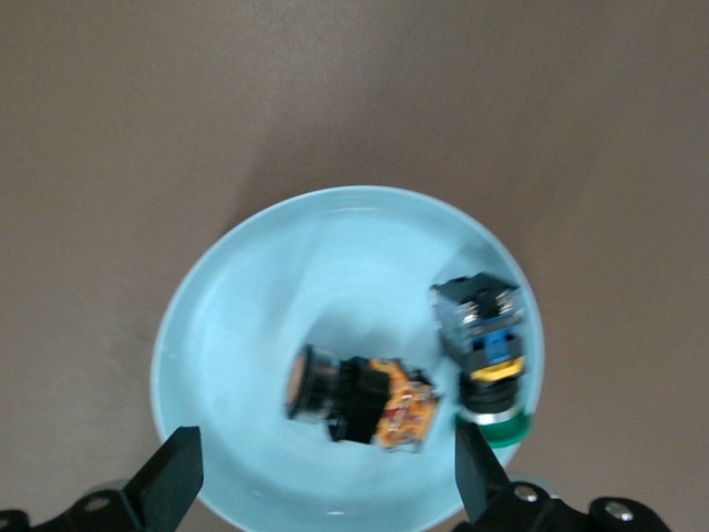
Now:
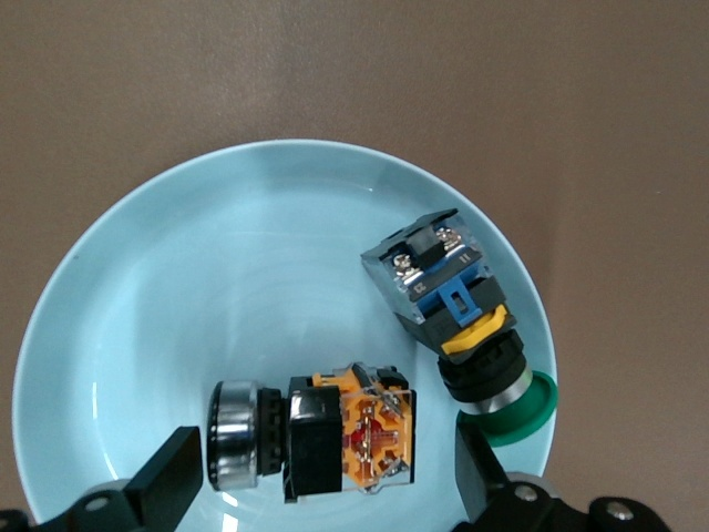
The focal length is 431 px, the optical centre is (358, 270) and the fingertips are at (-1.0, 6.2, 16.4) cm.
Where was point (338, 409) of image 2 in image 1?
[386, 390]
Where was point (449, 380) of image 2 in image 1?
[463, 393]
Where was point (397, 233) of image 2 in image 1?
[463, 279]
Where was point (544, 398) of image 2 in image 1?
[520, 426]
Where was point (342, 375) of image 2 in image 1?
[391, 365]
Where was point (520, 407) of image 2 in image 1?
[502, 427]
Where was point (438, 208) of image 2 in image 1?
[498, 271]
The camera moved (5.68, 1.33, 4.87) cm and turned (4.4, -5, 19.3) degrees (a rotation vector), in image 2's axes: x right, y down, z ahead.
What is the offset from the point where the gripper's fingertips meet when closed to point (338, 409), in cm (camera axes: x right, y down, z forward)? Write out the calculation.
Match in image 1: (386, 390)
Lens distortion: small
With the camera's turn undone = (386, 390) rotated by (-4.4, 5, -19.3) degrees = (470, 405)
Shift in x = 470 - 338 = 132 px
Pixels from centre = 470 - 358 = 112 px
Depth = (focal length · move right - pixels from centre · move ahead) / shift = (431 · 5.68 - 112 · 4.87) / 132 = (2448.08 - 545.44) / 132 = 1902.64 / 132 = 14.4 cm
Right of the camera = (x - centre x) · depth / focal length = (338 - 358) · 14.4 / 431 = -0.7 cm
Down from the camera = (y - centre y) · depth / focal length = (409 - 270) · 14.4 / 431 = 4.6 cm
From the fingertips = (right, down, depth) - fingertips = (-0.7, 4.6, 14.4) - (-1.0, 6.2, 16.4) = (0.3, -1.6, -2.0) cm
Between the fingers? maybe
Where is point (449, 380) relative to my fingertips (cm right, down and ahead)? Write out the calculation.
Match in image 1: (463, 393)
Lens distortion: small
With the camera's turn undone = (463, 393) rotated by (-4.4, 5, -19.3) degrees = (549, 383)
Shift in x = 549 - 449 = 100 px
Pixels from centre = 549 - 358 = 191 px
Depth = (focal length · move right - pixels from centre · move ahead) / shift = (431 · 5.68 - 191 · 4.87) / 100 = (2448.08 - 930.17) / 100 = 1517.91 / 100 = 15.2 cm
Right of the camera = (x - centre x) · depth / focal length = (449 - 358) · 15.2 / 431 = 3.2 cm
Down from the camera = (y - centre y) · depth / focal length = (380 - 270) · 15.2 / 431 = 3.9 cm
From the fingertips = (right, down, depth) - fingertips = (3.2, 3.9, 15.2) - (-1.0, 6.2, 16.4) = (4.2, -2.3, -1.2) cm
Between the fingers? no
